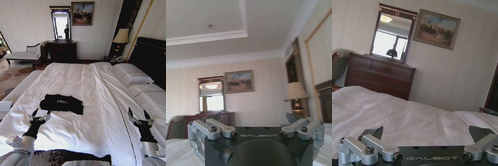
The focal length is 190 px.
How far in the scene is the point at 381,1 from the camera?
3.549 metres

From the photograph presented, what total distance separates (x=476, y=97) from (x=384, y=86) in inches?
72.18

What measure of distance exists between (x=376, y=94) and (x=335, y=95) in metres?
0.374

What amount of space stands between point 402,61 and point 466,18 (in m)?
1.478

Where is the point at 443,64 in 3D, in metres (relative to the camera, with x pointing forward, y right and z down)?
(3.699, 0.547, -0.369)

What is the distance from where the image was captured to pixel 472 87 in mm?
3749

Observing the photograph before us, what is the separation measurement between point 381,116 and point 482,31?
3.148 meters

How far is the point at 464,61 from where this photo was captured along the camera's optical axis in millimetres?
3697

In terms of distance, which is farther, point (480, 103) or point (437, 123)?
point (480, 103)

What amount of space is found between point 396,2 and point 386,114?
2.918 meters

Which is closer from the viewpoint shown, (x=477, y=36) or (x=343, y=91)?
(x=343, y=91)

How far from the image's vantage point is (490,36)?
3649 mm

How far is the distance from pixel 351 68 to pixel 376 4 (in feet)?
4.258

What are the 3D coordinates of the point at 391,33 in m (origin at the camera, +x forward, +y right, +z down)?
(3.595, -0.448, -0.929)

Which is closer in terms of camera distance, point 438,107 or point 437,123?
point 437,123

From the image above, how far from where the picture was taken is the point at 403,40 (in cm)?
361.7

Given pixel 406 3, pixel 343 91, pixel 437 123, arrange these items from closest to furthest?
pixel 437 123
pixel 343 91
pixel 406 3

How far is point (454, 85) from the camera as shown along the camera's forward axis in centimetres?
374.5

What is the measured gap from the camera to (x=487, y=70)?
12.193ft

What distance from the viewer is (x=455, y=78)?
3.731 metres

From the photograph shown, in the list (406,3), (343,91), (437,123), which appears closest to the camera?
(437,123)

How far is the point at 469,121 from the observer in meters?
1.514

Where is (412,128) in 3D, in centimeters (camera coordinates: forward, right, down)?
(110.0, -1.2, 26.5)
